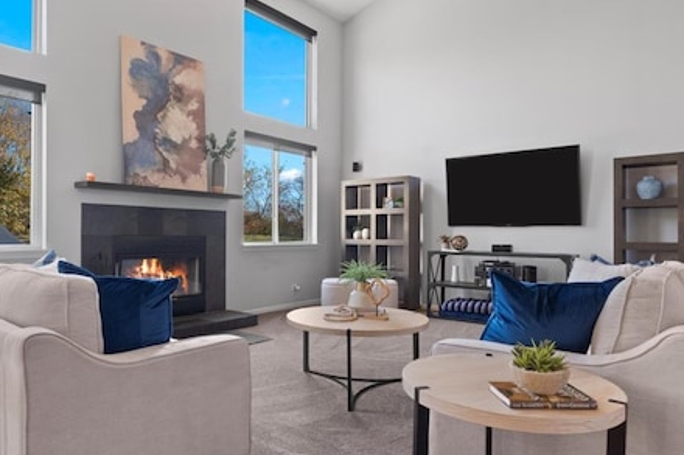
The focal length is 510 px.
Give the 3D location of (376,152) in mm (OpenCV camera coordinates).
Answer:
(467, -1038, 7205)

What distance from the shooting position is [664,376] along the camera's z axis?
163 centimetres

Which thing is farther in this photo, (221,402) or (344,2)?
(344,2)

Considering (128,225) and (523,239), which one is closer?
(128,225)

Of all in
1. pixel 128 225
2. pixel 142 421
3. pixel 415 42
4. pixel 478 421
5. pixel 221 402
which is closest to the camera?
pixel 478 421

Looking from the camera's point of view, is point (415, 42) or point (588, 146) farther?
point (415, 42)

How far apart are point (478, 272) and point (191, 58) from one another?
3982 mm

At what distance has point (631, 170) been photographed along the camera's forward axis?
5496 mm

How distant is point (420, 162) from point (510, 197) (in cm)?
129

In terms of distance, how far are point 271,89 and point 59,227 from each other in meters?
3.37

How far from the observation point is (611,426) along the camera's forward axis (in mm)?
1268

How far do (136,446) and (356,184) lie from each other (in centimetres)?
556

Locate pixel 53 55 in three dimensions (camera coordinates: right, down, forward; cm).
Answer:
(-243, -146, 408)

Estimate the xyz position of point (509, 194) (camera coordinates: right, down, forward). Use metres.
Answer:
(1.88, -0.37, 6.07)

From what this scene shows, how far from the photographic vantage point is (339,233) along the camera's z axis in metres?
7.44

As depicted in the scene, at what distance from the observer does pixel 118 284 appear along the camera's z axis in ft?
5.75

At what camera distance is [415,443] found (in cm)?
136

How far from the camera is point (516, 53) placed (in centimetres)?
616

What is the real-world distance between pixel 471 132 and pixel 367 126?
59.9 inches

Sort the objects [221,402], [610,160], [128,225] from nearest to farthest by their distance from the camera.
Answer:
[221,402] → [128,225] → [610,160]

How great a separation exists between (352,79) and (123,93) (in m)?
3.72

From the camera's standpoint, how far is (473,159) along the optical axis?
6305 millimetres

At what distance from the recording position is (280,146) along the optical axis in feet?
21.6
